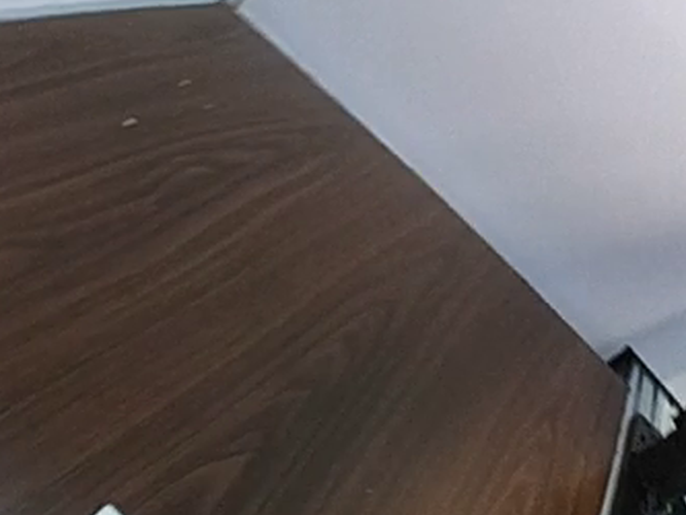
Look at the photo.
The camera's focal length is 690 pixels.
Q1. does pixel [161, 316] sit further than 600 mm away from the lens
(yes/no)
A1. No.

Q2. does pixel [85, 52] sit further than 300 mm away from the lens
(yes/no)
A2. Yes.

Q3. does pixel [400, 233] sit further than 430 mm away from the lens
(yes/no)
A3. Yes.

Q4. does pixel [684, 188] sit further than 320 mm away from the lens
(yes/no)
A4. Yes.

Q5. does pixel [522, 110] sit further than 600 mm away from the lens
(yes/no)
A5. Yes.

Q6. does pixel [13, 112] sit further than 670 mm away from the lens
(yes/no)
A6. No.

